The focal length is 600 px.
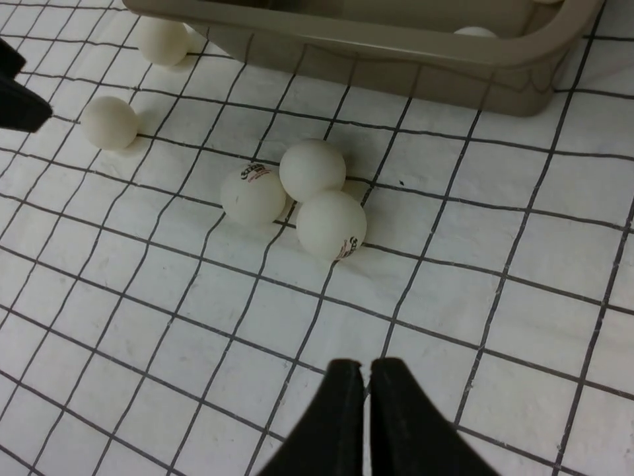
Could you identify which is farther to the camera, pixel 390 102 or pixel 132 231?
pixel 132 231

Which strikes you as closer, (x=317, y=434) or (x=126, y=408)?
(x=317, y=434)

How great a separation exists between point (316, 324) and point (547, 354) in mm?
126

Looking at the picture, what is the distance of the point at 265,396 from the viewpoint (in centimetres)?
33.5

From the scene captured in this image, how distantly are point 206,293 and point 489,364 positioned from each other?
0.182 m

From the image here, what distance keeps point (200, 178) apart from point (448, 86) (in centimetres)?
18.6

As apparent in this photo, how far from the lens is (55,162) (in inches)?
19.72

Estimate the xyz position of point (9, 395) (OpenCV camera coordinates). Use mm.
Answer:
(-206, 106, 414)

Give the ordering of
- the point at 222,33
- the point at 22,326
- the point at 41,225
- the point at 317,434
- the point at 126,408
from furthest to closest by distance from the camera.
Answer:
the point at 41,225, the point at 22,326, the point at 222,33, the point at 126,408, the point at 317,434

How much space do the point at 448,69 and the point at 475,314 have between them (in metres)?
0.128

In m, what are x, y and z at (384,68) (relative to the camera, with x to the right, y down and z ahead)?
(0.039, -0.099, 0.350)

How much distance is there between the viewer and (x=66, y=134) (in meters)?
0.511

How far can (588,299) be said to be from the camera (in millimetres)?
285

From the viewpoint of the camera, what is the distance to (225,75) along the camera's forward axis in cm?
46.4

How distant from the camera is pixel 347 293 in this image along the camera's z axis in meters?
0.340

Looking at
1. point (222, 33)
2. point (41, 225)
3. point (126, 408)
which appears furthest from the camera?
point (41, 225)

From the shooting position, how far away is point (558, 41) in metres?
0.249

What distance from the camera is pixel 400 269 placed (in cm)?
33.3

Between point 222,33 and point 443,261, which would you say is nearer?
point 443,261

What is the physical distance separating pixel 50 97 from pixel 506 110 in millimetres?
402

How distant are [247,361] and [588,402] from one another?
7.22 inches

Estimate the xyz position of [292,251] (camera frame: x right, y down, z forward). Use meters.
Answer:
(-0.015, 0.008, 0.369)

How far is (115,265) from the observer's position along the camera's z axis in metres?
0.425
